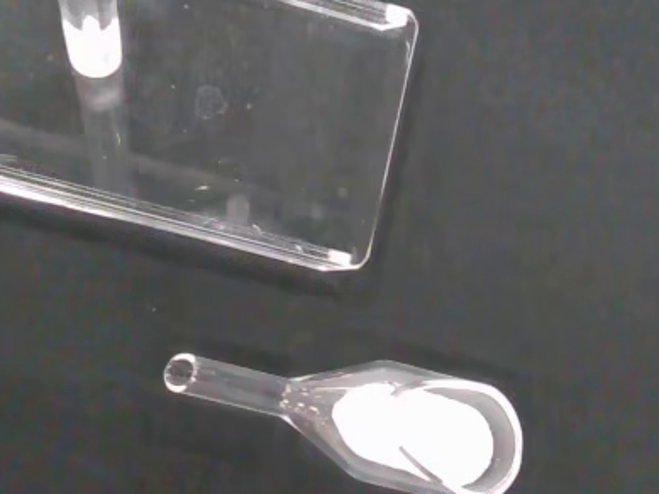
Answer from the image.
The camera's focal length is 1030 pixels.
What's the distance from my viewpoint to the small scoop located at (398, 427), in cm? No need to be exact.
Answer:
31 cm.
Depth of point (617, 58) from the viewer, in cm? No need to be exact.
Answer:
37 cm.
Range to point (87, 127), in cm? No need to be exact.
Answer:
33 cm.
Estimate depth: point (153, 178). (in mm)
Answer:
328 mm.
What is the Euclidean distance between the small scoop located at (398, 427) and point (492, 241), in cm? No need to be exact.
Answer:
7 cm.
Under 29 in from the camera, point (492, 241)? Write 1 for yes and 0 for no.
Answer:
1
